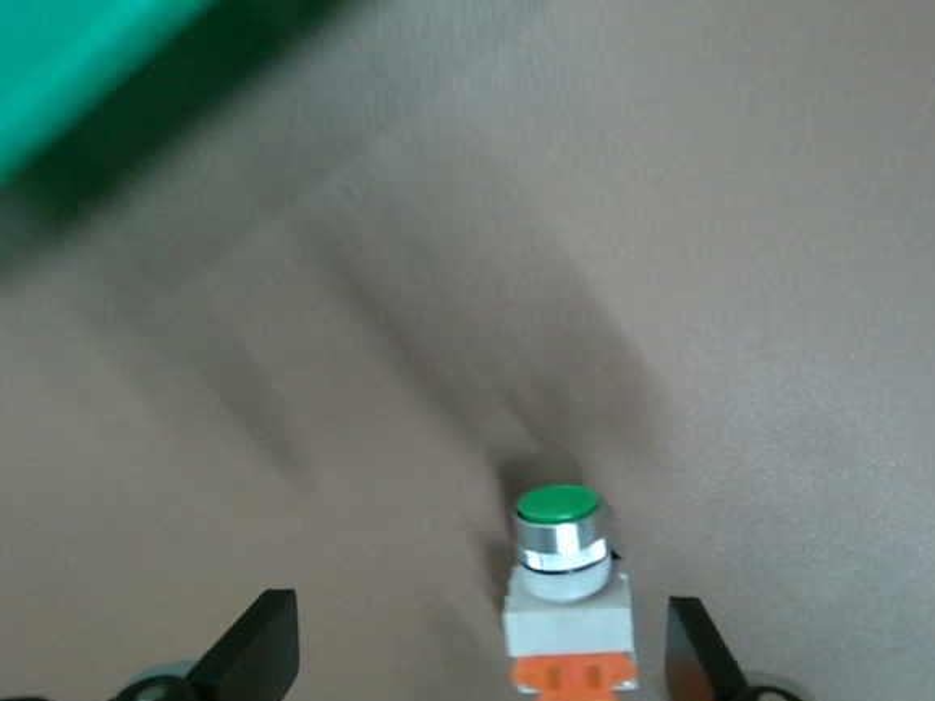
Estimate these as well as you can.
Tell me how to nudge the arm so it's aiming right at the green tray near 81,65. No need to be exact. 101 mm left, 146 mm up
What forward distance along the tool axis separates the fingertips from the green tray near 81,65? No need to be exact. 6 mm
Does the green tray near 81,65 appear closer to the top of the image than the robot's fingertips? yes
